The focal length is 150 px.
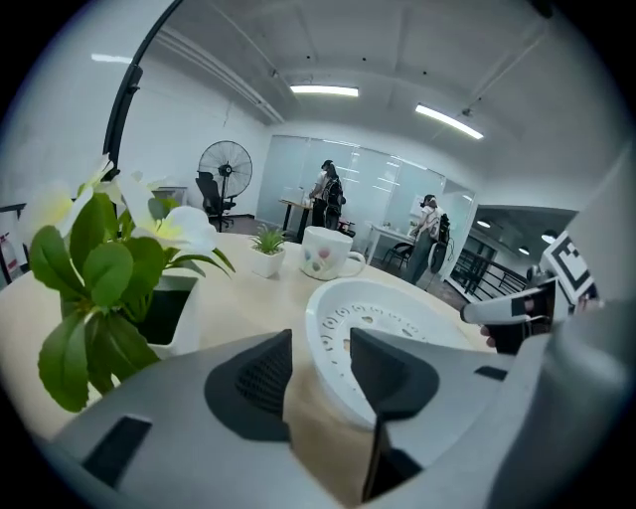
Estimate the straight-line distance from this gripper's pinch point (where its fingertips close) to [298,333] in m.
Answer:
0.064

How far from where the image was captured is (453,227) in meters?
2.835

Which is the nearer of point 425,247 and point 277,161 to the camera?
point 425,247

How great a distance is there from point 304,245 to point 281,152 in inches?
164.16

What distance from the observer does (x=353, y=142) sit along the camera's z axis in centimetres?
290.8

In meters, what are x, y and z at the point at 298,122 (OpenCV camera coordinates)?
(-0.507, -3.416, 3.025)

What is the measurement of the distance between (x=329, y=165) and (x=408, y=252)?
6.994 feet

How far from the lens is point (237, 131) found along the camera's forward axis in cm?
245.9

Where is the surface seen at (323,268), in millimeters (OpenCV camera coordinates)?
(9, 22, 272)

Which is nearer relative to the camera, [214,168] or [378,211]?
[214,168]

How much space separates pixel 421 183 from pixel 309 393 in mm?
3972

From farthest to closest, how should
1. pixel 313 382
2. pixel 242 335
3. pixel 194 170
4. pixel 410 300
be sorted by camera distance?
pixel 194 170 → pixel 410 300 → pixel 242 335 → pixel 313 382

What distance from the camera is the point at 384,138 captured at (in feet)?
8.898

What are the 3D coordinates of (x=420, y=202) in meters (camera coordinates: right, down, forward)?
(2.310, -1.242, 2.889)

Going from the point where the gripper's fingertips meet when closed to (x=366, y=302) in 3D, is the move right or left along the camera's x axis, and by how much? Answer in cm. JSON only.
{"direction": "right", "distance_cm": 5.4}

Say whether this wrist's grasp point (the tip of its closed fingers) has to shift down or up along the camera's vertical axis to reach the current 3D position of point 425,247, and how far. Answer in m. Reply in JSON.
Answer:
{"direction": "up", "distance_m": 0.190}

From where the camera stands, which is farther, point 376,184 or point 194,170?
point 376,184

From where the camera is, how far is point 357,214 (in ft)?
10.927

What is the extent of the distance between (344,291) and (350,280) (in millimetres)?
15

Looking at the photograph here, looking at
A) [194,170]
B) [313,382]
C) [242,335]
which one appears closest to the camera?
[313,382]

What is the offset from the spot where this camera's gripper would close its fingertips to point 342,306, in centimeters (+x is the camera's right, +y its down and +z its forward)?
(1.9, 0.4, 5.6)

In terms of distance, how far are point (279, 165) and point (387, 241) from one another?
323.9 centimetres

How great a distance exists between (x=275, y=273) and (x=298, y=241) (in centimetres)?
286.5

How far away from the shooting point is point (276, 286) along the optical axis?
0.228 meters

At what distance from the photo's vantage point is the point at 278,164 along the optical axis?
11.305 ft

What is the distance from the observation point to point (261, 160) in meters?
3.435

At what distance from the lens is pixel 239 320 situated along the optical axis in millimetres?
147
